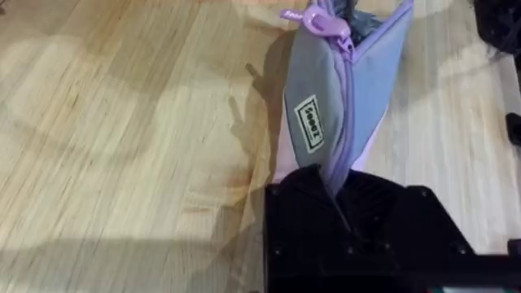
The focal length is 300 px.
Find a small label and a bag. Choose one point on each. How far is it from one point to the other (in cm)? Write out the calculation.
Small label: at (306, 110), depth ≈ 19.4 cm
Bag: at (344, 58), depth ≈ 18.0 cm
Offset across the image ≈ 3.6 cm
Depth offset = 19.4 - 18.0 = 1.4 cm
Distance = √(offset across the image² + depth offset²) = √(3.6² + 1.4²) = 3.9 cm
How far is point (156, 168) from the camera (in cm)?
22.4
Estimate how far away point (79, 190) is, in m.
0.202
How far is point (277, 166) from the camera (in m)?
0.244
